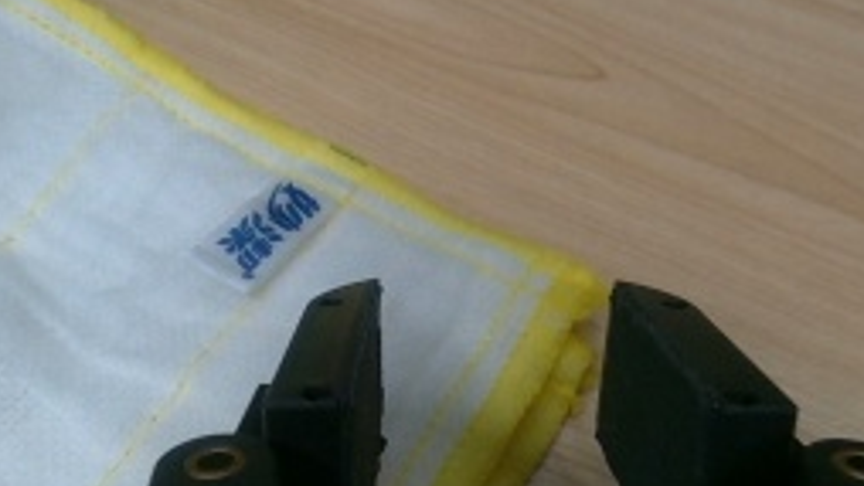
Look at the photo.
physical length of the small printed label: 2.2 centimetres
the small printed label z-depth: 13.3 centimetres
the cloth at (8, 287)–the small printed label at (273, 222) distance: 4.7 centimetres
